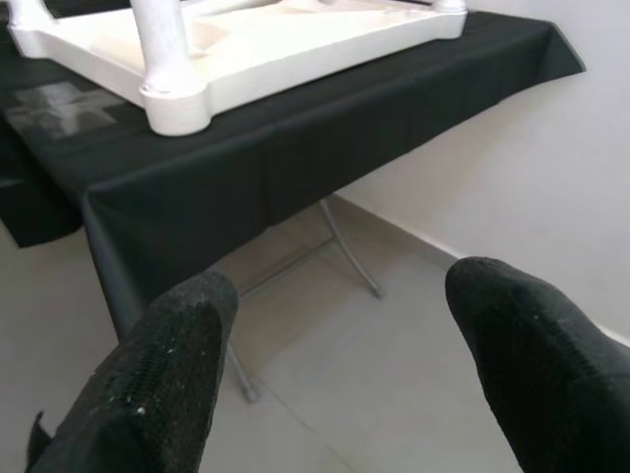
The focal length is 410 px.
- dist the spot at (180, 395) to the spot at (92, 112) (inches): 17
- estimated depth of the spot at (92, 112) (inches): 16
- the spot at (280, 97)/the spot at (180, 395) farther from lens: spot at (280, 97)
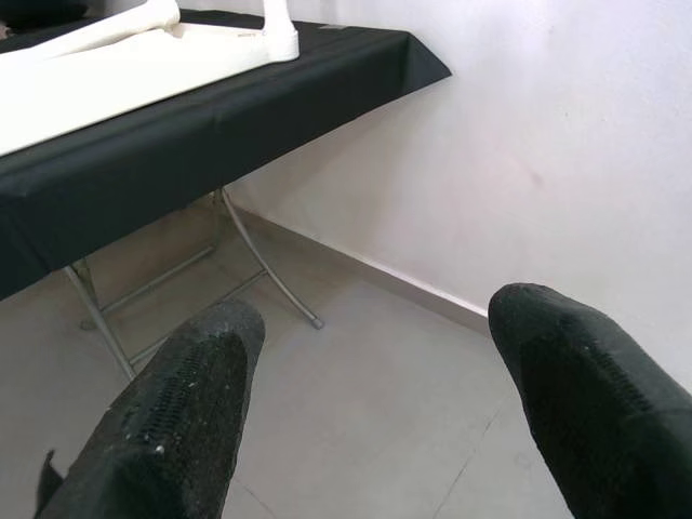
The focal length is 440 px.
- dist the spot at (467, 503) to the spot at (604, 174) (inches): 27
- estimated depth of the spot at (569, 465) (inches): 3
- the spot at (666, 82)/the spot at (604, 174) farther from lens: spot at (604, 174)
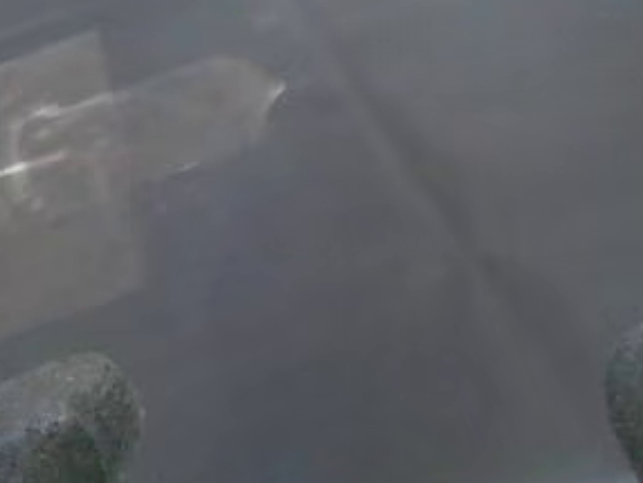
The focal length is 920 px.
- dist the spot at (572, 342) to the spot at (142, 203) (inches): 6
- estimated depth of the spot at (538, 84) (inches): 12
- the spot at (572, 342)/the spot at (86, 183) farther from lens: spot at (86, 183)
